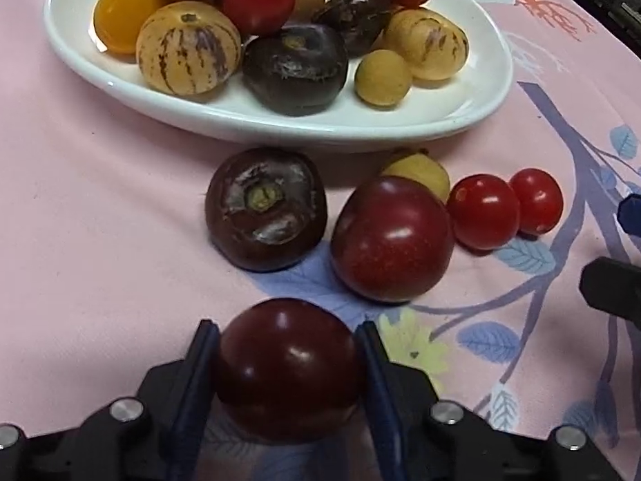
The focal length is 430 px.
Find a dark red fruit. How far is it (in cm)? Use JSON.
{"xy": [286, 372], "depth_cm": 9.3}
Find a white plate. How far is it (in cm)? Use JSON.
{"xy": [452, 97], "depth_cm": 19.9}
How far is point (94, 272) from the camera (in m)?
0.13
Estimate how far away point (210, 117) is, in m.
0.13
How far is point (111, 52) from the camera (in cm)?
17.8
